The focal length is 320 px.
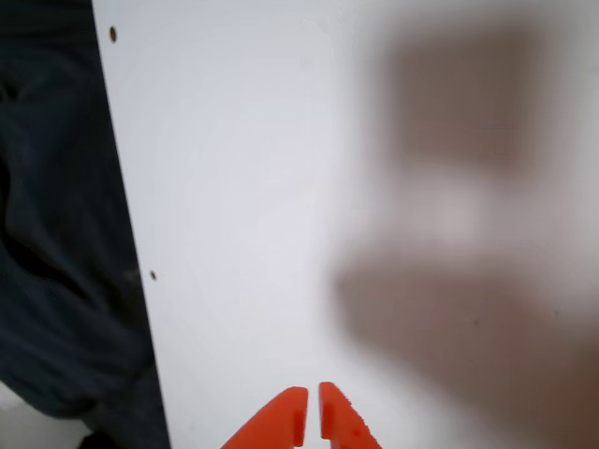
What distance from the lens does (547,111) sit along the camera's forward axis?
8.9 cm

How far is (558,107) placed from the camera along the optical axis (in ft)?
0.285
